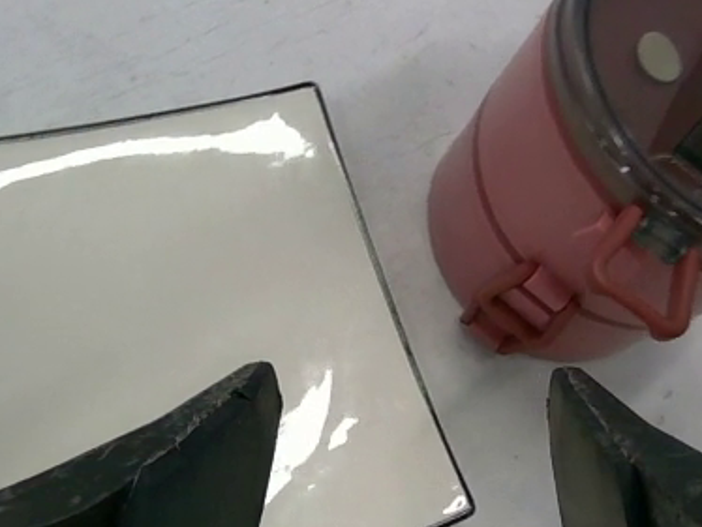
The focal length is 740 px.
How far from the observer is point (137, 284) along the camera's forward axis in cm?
33.4

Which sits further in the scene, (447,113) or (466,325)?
(447,113)

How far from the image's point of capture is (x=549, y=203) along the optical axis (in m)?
0.267

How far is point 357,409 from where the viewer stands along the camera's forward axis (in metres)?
0.331

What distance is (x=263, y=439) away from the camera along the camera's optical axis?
0.143 m

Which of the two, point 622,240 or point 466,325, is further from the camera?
point 466,325

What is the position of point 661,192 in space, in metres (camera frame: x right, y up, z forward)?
(0.099, 0.023, 0.226)

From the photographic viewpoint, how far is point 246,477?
0.130 metres

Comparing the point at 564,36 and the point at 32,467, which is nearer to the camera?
the point at 564,36

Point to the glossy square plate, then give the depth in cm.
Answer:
(96, 314), 32.6 cm

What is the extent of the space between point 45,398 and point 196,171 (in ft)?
0.392

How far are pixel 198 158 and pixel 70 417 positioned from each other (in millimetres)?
129

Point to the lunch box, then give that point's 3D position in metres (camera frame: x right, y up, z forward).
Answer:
(676, 201), at (0.104, 0.020, 0.226)

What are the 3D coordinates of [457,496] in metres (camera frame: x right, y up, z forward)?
(0.046, -0.100, 0.309)

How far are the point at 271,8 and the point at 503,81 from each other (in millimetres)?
158

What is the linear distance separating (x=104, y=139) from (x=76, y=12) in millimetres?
71

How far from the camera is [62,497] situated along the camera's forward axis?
84 mm

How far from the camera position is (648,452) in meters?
0.091

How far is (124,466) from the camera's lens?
9.4 cm
